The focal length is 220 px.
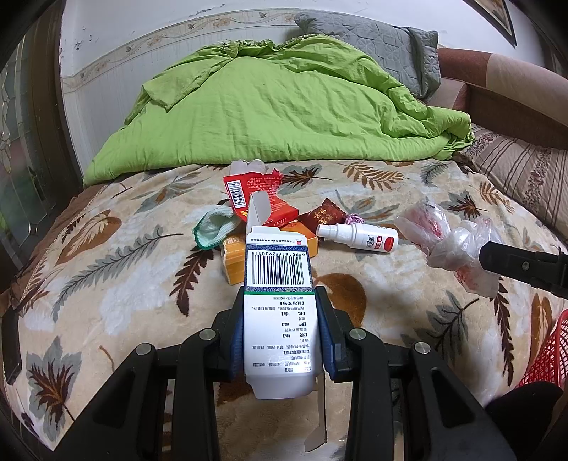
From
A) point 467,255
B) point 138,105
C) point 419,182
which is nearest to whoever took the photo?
point 467,255

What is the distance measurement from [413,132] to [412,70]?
1.461 feet

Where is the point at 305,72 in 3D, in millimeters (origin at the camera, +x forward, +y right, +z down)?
(583, 77, -554)

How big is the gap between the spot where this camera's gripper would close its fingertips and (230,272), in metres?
0.095

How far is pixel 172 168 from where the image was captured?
1.599 ft

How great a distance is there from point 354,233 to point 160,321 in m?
0.222

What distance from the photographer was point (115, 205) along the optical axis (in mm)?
362

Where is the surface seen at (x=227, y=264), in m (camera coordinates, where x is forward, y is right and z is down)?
(0.207, -0.055, 0.027)

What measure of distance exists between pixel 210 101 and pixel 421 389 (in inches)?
25.05

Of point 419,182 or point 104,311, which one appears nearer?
point 104,311

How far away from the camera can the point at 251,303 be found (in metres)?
0.095

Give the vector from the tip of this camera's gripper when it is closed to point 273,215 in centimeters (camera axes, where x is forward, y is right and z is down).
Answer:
(10.4, -1.0, -5.7)

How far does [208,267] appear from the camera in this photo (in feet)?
0.766

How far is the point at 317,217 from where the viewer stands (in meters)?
0.263

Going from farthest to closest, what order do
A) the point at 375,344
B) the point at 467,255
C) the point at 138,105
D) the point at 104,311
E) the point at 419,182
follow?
the point at 138,105, the point at 419,182, the point at 104,311, the point at 467,255, the point at 375,344

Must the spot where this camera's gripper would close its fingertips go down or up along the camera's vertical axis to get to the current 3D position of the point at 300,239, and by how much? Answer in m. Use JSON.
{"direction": "up", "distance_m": 0.033}

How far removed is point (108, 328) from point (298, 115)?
605 mm

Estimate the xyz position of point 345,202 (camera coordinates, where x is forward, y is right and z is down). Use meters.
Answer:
(0.333, 0.099, -0.053)

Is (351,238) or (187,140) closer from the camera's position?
(351,238)

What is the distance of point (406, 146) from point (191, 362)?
2.155ft

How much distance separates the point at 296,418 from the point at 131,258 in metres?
0.269

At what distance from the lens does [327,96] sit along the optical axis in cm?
54.6

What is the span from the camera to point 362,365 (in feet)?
0.201

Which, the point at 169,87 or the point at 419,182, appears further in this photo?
the point at 169,87

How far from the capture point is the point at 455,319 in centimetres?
15.3

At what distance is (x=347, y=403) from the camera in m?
0.117

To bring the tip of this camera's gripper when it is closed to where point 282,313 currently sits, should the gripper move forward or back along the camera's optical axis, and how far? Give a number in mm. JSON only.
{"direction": "back", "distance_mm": 36}
